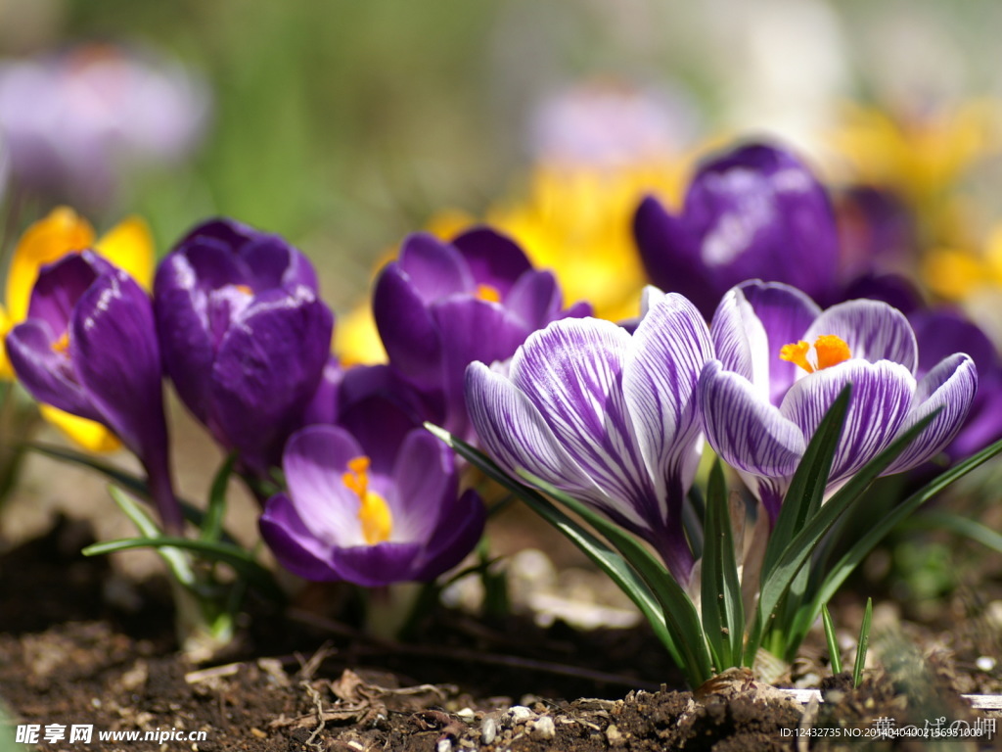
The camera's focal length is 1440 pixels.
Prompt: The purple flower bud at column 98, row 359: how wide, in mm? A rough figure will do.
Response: Looks like 27 millimeters.

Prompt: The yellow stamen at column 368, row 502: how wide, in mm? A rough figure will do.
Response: Approximately 5 millimeters.

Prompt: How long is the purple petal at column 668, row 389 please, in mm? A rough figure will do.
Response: Roughly 39 millimeters.

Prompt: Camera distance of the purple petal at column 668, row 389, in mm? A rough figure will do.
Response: Estimated at 251 millimeters.

